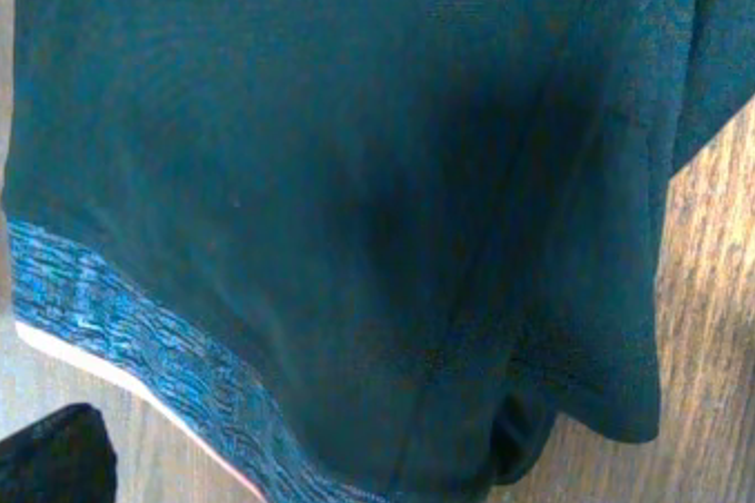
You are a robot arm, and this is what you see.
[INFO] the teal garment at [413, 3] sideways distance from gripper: left by 0.9 cm
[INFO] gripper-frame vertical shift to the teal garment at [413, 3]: up by 4.3 cm
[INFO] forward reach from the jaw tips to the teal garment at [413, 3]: 7.3 cm
